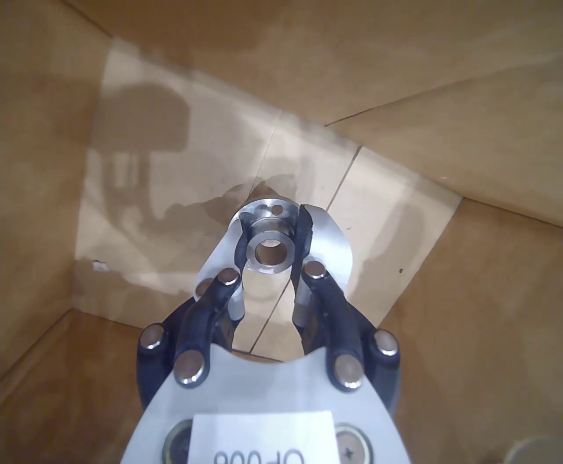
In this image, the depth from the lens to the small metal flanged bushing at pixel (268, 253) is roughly 5.3 inches.
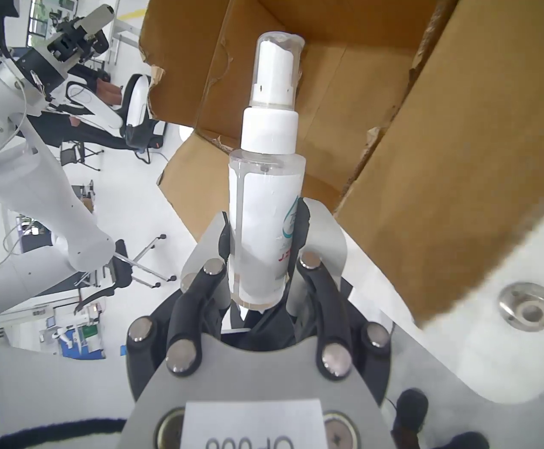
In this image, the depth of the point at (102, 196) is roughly 136.9 inches.
